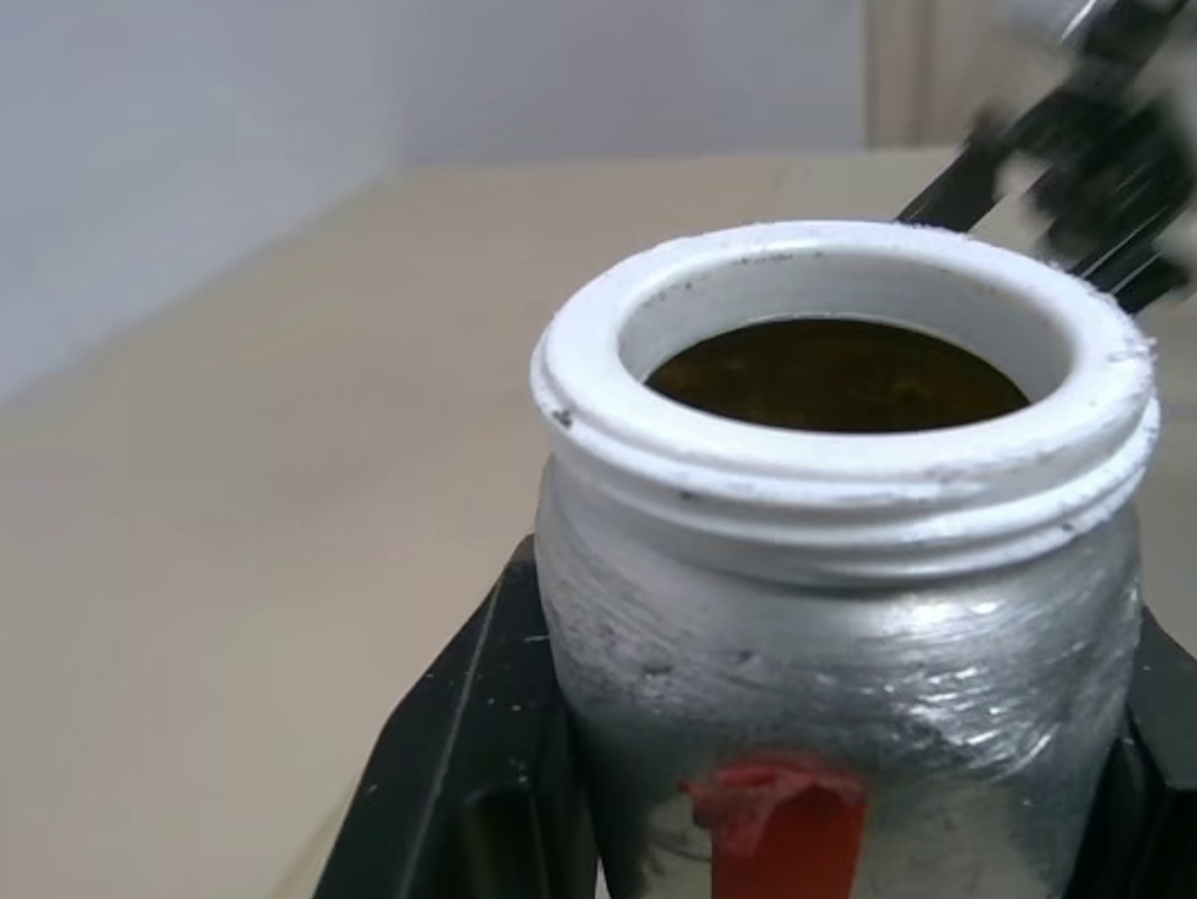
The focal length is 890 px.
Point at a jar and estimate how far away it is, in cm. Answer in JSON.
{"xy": [845, 648], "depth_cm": 5.3}
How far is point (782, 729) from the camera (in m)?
0.055
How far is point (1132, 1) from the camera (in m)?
0.231
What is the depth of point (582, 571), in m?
0.059
